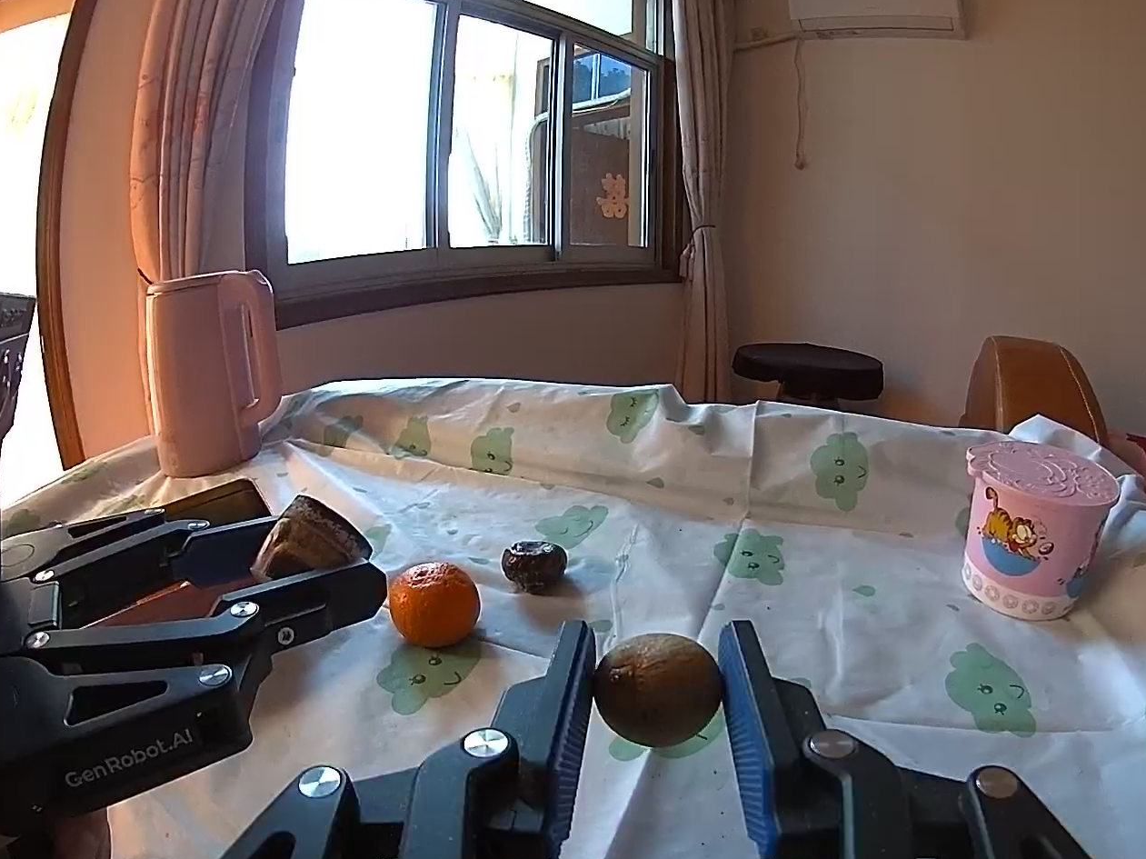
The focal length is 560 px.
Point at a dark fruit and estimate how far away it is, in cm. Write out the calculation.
Pixel: (534, 566)
Endpoints: (502, 567), (566, 567)
Size in pixels = 566 - 502 = 64 px
True size ≈ 3.6 cm
Depth = focal length * true size / size in pixels = 560 * 3.6 / 64 = 31.5 cm
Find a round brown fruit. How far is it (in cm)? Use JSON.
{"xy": [657, 689], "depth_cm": 10.7}
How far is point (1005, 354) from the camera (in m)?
1.16
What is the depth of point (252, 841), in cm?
4.8
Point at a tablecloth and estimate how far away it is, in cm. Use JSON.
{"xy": [873, 684], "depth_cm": 23.6}
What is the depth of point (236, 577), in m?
0.15
